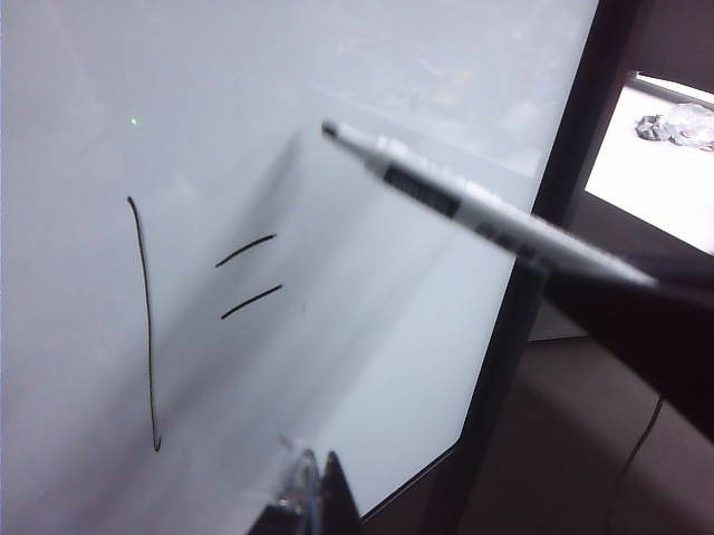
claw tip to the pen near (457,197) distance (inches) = 4
